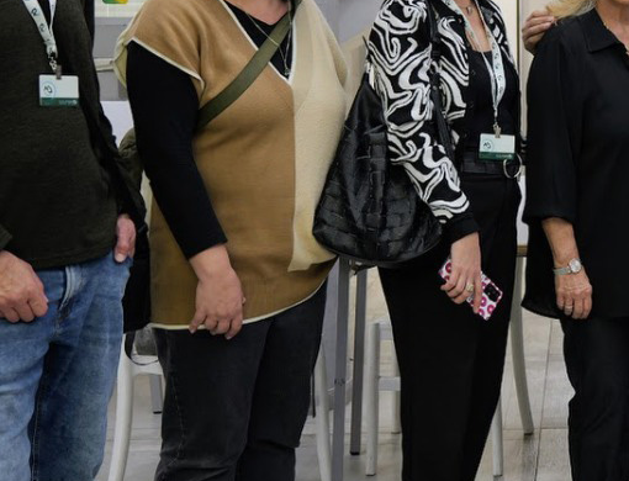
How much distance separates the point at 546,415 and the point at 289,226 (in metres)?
2.16

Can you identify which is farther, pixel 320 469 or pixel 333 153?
pixel 320 469

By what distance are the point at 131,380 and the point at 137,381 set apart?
156 centimetres

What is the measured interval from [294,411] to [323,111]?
620mm

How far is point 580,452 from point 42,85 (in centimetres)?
146

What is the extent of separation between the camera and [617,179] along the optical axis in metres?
2.48

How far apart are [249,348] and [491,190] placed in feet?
1.90

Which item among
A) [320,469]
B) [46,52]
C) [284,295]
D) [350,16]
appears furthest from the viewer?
[350,16]

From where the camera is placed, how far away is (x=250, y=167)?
7.36 feet

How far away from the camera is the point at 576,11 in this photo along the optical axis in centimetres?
260

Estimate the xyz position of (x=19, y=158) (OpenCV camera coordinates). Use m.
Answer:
(-0.46, -0.13, 1.93)

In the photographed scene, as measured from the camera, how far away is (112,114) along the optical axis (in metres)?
4.58

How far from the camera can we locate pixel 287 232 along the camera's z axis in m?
2.29

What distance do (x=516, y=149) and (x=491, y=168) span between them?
97 mm

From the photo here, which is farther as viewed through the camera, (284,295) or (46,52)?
(284,295)

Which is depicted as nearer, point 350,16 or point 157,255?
point 157,255

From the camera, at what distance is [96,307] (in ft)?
6.85

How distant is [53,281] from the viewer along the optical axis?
2.00 m

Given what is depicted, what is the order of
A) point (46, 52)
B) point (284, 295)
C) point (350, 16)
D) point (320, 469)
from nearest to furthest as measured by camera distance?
point (46, 52) < point (284, 295) < point (320, 469) < point (350, 16)

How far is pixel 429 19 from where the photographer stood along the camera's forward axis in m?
2.30

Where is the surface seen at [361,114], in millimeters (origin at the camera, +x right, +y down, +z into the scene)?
(94, -250, 2325)

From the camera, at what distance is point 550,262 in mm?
2584

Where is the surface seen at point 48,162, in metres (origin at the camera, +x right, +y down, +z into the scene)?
(-0.42, -0.13, 1.95)
